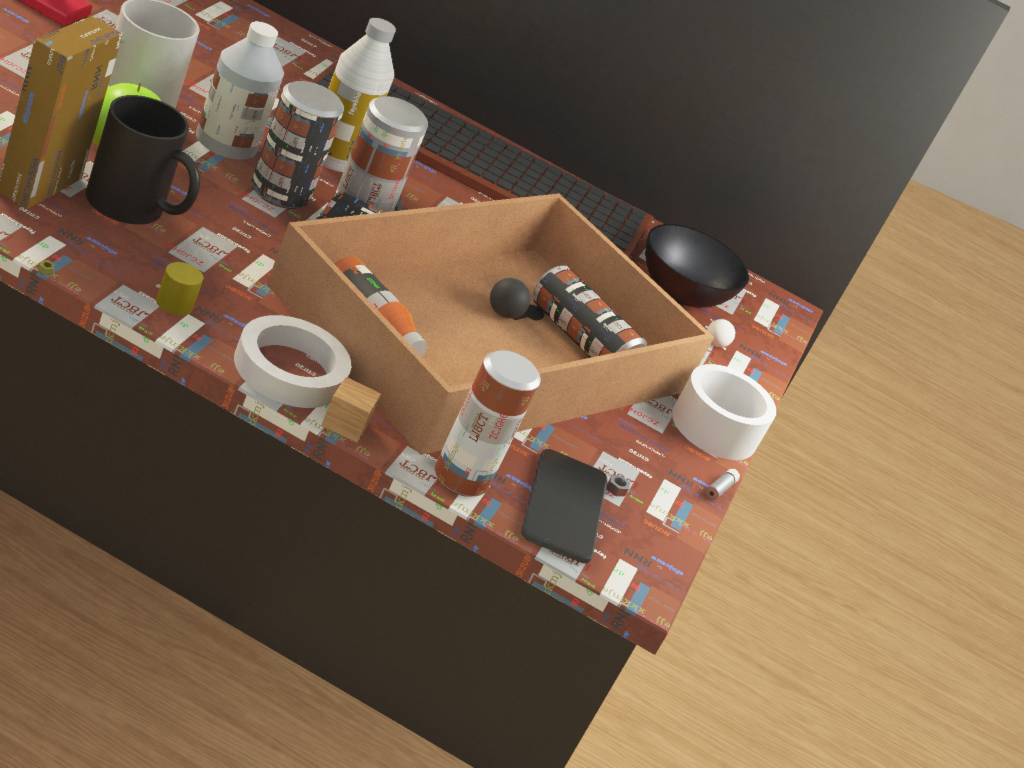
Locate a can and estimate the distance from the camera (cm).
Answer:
(297, 144), 182.1 cm

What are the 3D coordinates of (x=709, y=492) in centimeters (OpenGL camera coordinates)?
(19.4, -10.7, -173.5)

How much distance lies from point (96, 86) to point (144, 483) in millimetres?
1074

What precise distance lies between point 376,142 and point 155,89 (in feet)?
0.784

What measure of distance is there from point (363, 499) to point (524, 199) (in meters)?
0.740

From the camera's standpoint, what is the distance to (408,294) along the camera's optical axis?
182.2cm

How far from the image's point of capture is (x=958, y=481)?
3.915 metres

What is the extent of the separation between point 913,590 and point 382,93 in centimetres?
197.1

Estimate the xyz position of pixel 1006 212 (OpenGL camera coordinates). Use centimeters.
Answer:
(146.3, 50.7, -522.6)

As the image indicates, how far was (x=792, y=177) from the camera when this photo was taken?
2100 millimetres

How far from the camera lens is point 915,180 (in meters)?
5.222

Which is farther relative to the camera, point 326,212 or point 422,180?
point 422,180

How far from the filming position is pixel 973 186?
17.065ft

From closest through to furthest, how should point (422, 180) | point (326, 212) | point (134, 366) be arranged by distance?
1. point (326, 212)
2. point (422, 180)
3. point (134, 366)

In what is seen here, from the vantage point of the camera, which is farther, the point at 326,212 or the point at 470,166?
the point at 470,166

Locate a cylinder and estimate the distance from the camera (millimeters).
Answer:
[179, 288], 1628 millimeters

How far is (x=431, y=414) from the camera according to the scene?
1.598 metres

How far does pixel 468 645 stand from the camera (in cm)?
257.6

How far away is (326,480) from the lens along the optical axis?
253.4 cm
